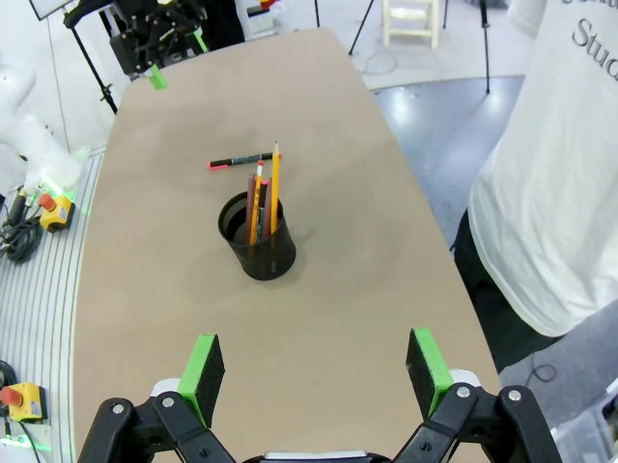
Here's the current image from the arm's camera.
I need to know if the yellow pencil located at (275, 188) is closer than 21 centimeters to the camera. no
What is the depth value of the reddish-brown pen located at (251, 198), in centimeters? The camera is 42.9 centimeters from the reddish-brown pen located at (251, 198).
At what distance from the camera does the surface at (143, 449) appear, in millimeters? That's 88 millimeters.
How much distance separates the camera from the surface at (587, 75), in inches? About 10.6 inches from the camera.
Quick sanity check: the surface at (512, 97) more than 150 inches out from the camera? no
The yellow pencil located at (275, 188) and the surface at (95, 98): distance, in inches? They're about 54.7 inches apart.
